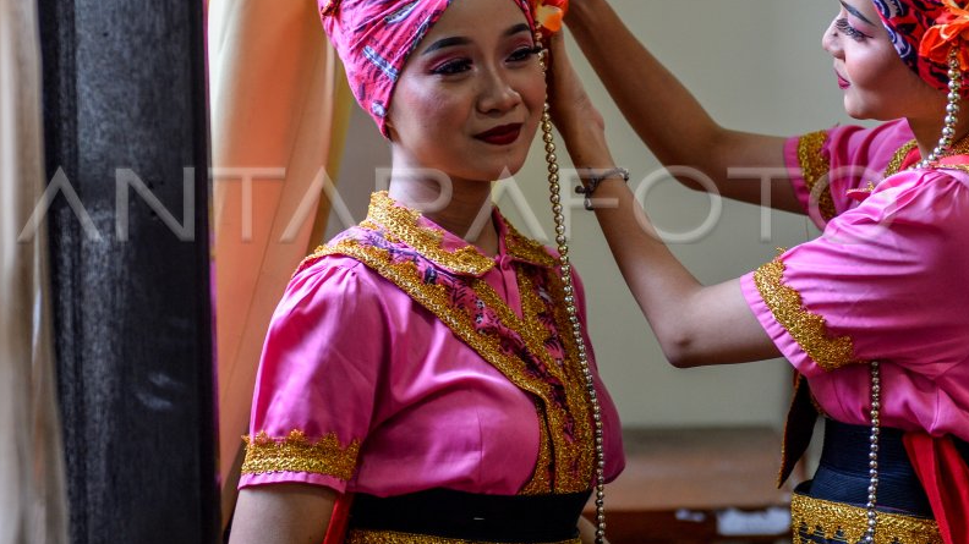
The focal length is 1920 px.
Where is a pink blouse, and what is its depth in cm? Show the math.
Position in the image: (399, 385)
Edge pixels: (264, 350), (619, 444)
Apparent size = sqrt((619 - 264)**2 + (444 - 350)**2) = 367 px
Actual size ~ 31.9 cm
Depth = focal length * actual size / apparent size = 1920 * 31.9 / 367 = 166.9 cm
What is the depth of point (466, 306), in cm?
173.5
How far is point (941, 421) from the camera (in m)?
1.839
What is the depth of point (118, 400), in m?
1.623
